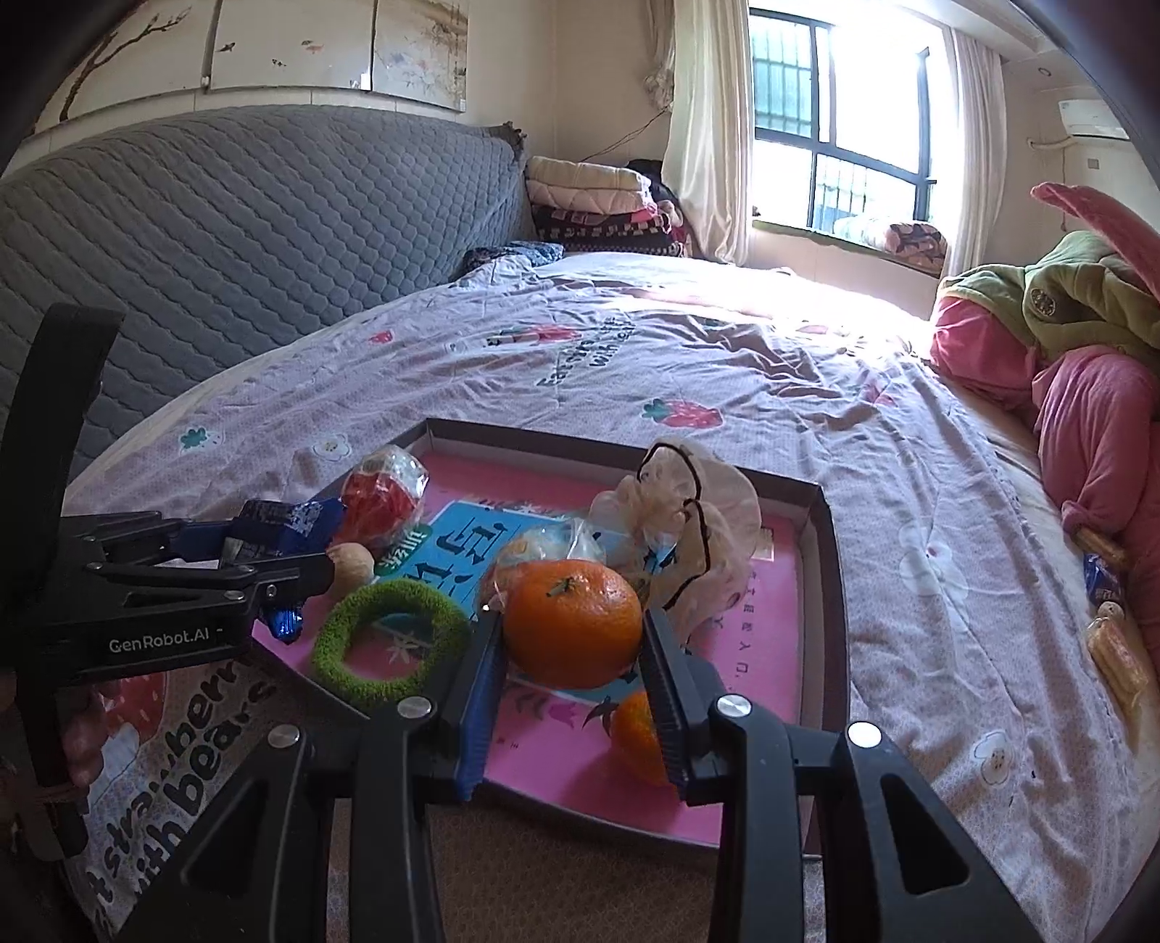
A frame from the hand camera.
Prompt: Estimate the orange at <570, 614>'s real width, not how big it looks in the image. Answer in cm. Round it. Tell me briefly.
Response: The orange at <570, 614>: about 3 cm.

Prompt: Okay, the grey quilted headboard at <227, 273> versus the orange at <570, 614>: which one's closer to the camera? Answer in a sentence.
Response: Pretty sure it's the orange.

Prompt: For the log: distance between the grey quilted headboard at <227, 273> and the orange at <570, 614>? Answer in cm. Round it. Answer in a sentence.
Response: I'd say 87 cm.

